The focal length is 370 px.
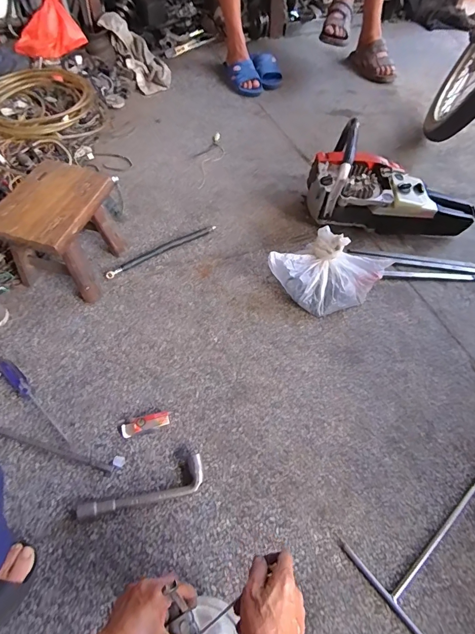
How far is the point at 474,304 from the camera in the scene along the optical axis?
912 millimetres

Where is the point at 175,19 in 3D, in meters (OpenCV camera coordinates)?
(-0.248, -1.197, 1.493)

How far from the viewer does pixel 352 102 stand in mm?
1412

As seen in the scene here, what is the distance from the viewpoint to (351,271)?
846mm

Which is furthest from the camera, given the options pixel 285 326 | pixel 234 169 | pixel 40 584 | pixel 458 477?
pixel 234 169

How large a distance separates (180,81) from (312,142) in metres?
0.60

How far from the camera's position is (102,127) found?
1197 mm

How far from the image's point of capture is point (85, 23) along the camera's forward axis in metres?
1.32

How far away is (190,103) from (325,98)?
20.57 inches

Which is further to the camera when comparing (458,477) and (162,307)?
(162,307)

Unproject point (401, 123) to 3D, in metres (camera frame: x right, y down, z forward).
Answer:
(0.602, -0.708, 1.356)

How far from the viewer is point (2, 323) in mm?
814

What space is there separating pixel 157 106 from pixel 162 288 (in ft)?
2.71

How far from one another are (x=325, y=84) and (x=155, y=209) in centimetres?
97.6

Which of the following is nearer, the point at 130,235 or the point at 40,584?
the point at 40,584

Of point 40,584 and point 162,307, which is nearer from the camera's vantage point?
point 40,584

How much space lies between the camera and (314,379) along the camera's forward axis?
2.537ft

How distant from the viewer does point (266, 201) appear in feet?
3.54

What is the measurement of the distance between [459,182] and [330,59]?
852mm

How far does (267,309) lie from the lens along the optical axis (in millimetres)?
866

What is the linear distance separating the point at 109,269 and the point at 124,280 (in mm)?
52

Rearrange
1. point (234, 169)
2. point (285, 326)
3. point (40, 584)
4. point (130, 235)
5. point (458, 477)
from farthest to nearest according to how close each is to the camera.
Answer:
point (234, 169), point (130, 235), point (285, 326), point (458, 477), point (40, 584)

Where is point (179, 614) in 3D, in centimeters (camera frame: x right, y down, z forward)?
(-7.8, 40.0, 49.8)
